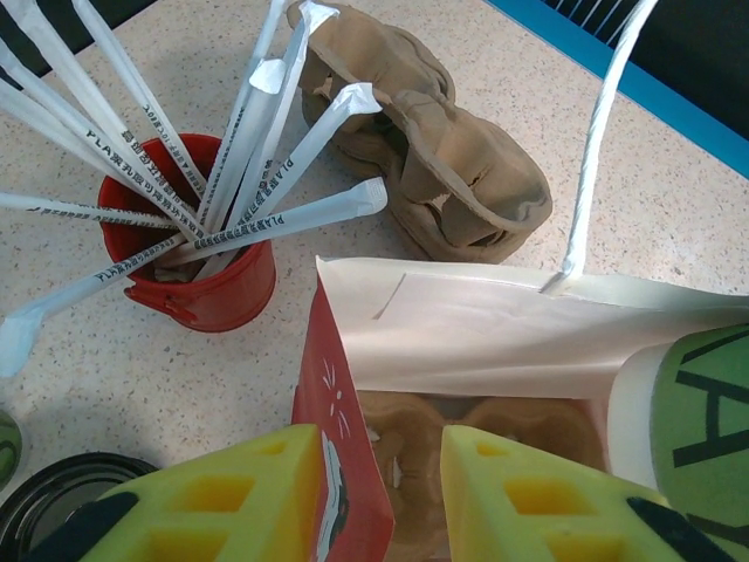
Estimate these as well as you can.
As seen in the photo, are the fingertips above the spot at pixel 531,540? Yes.
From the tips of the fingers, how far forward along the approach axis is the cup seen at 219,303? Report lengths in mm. 174 millimetres more.
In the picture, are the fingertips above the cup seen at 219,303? No.
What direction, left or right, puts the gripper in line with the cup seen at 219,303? Looks like left.
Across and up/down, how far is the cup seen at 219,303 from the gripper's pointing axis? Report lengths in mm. Go 100 millimetres to the left and 68 millimetres down.
